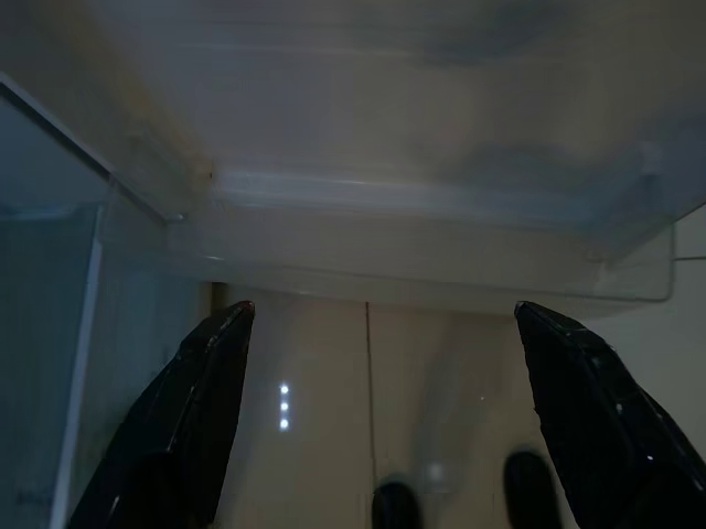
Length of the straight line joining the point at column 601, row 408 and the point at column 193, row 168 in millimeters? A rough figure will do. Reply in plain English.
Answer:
354 mm
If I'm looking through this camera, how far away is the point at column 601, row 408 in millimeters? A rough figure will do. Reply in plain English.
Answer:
Around 73 mm.
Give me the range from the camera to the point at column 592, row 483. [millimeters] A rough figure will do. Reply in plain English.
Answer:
Looks like 76 mm.
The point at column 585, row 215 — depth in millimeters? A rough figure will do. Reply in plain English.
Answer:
That's 384 mm.
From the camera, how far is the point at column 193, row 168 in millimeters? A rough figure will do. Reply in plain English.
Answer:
I'd say 363 mm.
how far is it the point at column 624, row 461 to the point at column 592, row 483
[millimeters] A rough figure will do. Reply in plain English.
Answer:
It's about 11 mm.
